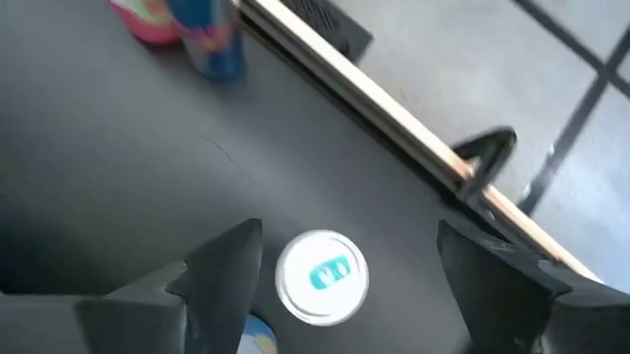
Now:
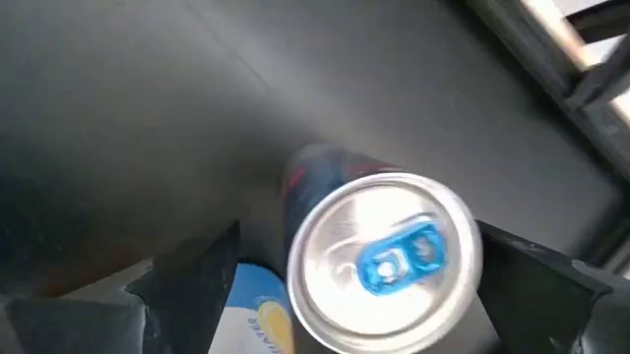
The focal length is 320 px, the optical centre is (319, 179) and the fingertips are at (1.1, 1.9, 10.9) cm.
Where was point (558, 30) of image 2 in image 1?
[446, 156]
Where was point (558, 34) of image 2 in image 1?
[446, 159]
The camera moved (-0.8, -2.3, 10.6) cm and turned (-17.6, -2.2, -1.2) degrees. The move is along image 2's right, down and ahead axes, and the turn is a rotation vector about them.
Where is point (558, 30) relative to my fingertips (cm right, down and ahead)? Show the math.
Match in image 1: (446, 156)
Lens distortion: small
Corrected for the turn = (446, 156) rotated by (17.6, 2.2, 1.2) degrees = (472, 53)
Parallax in x = 472 - 558 = -86 px
Pixels from centre = 472 - 319 = 153 px
Depth = (focal length * move right - pixels from centre * move ahead) / parallax = (320 * (-0.8) - 153 * 10.6) / (-86) = (-256 - 1621.8) / (-86) = -1877.8 / (-86) = 21.8 cm
Right of the camera: about 16.5 cm
Down from the camera: about -10.4 cm
Offset = (right, down, depth) - fingertips = (16.5, -10.4, 21.8) - (1.1, 1.9, 10.9) = (15.4, -12.3, 10.9) cm
If I closed now, would that point be between the fingertips? no
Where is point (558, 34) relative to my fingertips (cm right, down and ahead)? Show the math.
Match in image 1: (446, 159)
Lens distortion: small
Corrected for the turn = (446, 159) rotated by (17.6, 2.2, 1.2) degrees = (472, 57)
Parallax in x = 472 - 558 = -86 px
Pixels from centre = 472 - 319 = 153 px
Depth = (focal length * move right - pixels from centre * move ahead) / parallax = (320 * (-0.8) - 153 * 10.6) / (-86) = (-256 - 1621.8) / (-86) = -1877.8 / (-86) = 21.8 cm
Right of the camera: about 16.5 cm
Down from the camera: about -10.1 cm
Offset = (right, down, depth) - fingertips = (16.5, -10.1, 21.8) - (1.1, 1.9, 10.9) = (15.4, -12.0, 10.9) cm
If I closed now, would that point be between the fingertips? no
